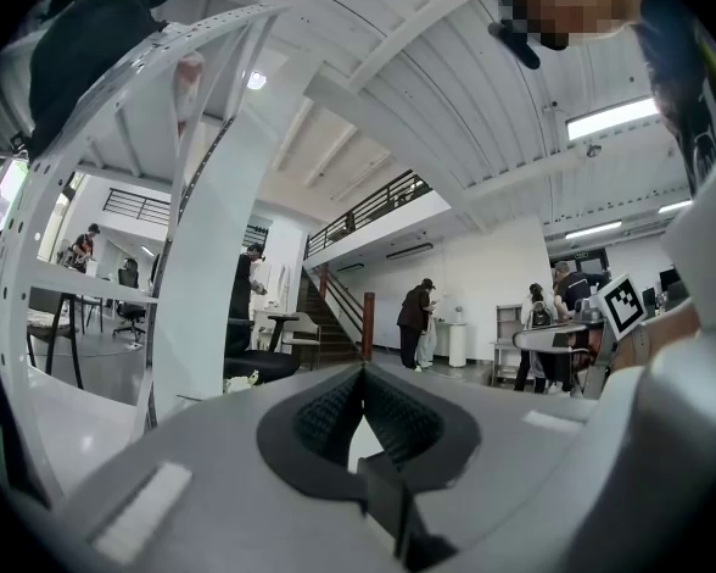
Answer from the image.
Operator: How far away from the viewer does the spot at pixel (231, 388) sit?
Robot: approximately 0.33 m
Operator: Q: distance between the spot at pixel (285, 170) and the spot at pixel (476, 285)?
Robot: approximately 6.99 m
Operator: For this image, determine the depth of the spot at pixel (485, 185).
Robot: approximately 1.95 m
Operator: distance from camera to the spot at pixel (339, 238)?
Robot: approximately 5.20 m
Operator: Give an estimate of the distance between the spot at pixel (485, 185) and the spot at pixel (339, 238).
Robot: approximately 3.97 m
Operator: ok so the spot at pixel (285, 170) and the spot at pixel (406, 159), which one is further away from the camera in this shot
Robot: the spot at pixel (285, 170)
Operator: Could you estimate how far the spot at pixel (428, 352) is from the camera?
Robot: approximately 2.97 m
Operator: How far from the spot at pixel (406, 159) is the spot at pixel (428, 352)?
Robot: approximately 2.91 m
